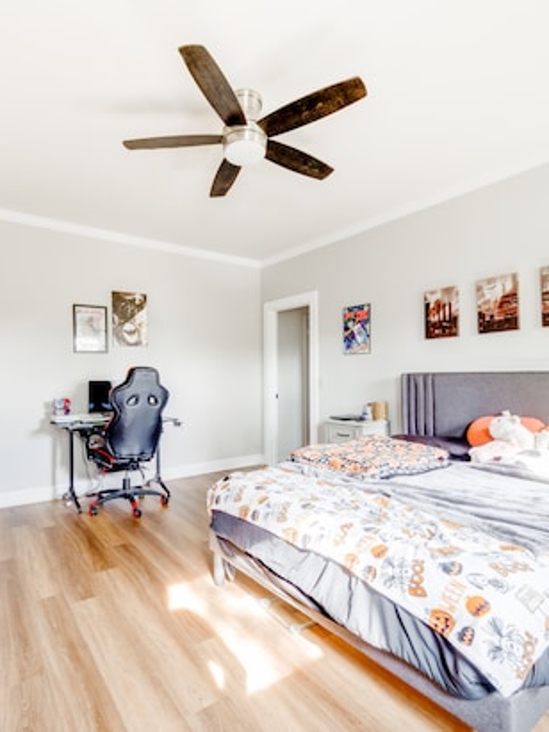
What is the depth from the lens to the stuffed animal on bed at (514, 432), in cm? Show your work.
Edges: (488, 431), (534, 431)
Physical size parallel to the image plane ≈ 28.3 cm
Apparent size = 534 − 488 = 46 px
Focal length ≈ 420 px
Distance from the camera = focal length × physical size / apparent size = 420 × 28.3 / 46 = 258.4 cm
